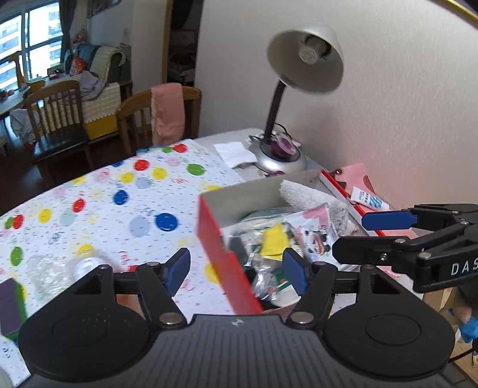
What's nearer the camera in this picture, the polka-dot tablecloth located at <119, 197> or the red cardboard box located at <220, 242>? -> the red cardboard box
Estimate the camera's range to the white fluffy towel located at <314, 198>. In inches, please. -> 15.1 inches
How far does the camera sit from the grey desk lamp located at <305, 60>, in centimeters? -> 34.3 centimeters
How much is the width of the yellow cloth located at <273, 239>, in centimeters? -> 4.4 centimeters
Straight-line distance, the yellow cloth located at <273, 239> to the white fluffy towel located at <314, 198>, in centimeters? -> 11.3 centimeters
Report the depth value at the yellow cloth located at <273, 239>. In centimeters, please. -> 33.4 centimeters
